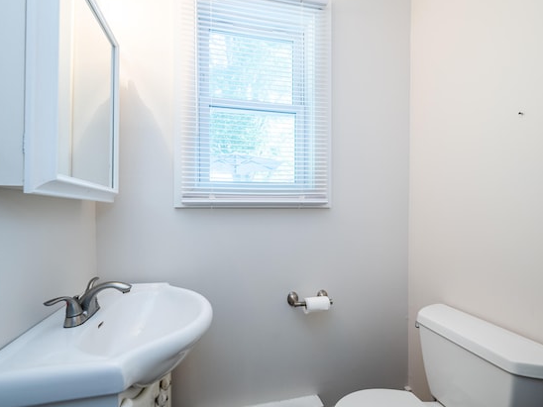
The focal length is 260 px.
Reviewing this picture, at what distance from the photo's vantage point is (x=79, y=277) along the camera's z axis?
0.97 m

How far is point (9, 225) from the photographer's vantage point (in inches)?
25.0

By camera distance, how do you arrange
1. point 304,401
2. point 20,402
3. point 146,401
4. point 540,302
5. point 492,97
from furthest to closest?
point 304,401 → point 492,97 → point 540,302 → point 146,401 → point 20,402

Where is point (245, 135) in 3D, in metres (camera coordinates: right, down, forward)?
(-0.13, -0.34, 1.30)

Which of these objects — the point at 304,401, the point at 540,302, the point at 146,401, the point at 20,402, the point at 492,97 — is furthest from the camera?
the point at 304,401

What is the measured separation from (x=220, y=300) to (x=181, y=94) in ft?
3.26

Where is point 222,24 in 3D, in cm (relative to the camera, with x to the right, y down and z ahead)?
(-24, -87, 126)

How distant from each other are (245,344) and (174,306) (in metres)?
0.47

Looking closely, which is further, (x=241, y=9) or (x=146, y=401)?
(x=241, y=9)

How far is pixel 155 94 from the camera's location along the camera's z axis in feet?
3.90

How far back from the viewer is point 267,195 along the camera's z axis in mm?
1301

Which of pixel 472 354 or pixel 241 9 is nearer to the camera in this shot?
pixel 472 354

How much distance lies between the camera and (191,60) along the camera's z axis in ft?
3.95

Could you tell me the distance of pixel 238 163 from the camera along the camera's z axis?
128cm

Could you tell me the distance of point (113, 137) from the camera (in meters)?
1.06

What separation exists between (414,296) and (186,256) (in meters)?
1.26

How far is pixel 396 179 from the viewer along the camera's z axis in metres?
1.51

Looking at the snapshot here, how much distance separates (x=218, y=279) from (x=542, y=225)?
1.27 m

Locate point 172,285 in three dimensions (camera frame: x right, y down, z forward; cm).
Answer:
(-46, 38, 119)

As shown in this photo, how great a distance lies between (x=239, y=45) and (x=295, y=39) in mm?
309

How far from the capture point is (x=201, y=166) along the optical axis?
48.4 inches

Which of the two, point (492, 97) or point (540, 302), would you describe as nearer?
point (540, 302)

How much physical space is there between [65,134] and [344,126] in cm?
123
